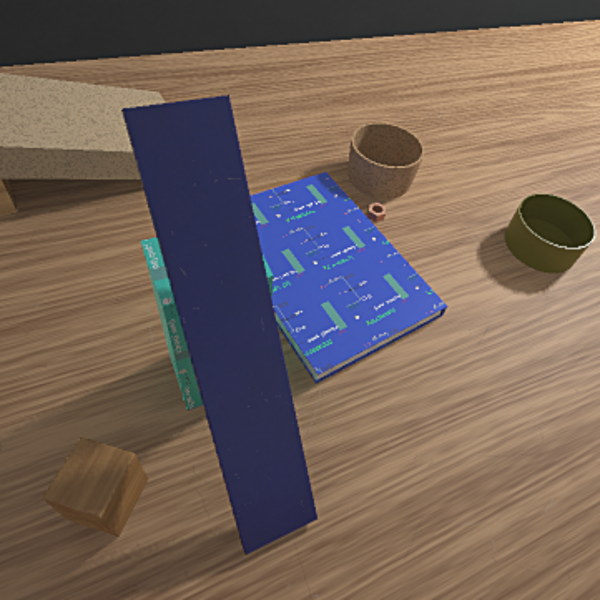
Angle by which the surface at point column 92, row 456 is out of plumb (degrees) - 90 degrees
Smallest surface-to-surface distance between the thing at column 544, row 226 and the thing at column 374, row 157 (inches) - 4.0 in
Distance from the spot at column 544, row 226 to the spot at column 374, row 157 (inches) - 7.4 in
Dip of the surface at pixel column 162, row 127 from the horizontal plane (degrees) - 53 degrees
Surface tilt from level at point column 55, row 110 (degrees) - 17 degrees
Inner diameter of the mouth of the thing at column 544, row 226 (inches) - 2.7 in
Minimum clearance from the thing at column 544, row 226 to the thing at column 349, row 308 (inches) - 4.3 in
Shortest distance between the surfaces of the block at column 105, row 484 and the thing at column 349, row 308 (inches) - 4.8 in
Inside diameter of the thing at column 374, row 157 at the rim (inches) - 2.7 in
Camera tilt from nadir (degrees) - 36 degrees
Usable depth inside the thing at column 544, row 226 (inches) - 1.3 in
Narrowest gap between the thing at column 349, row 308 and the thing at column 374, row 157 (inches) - 0.9 in
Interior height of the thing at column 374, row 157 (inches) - 1.5 in
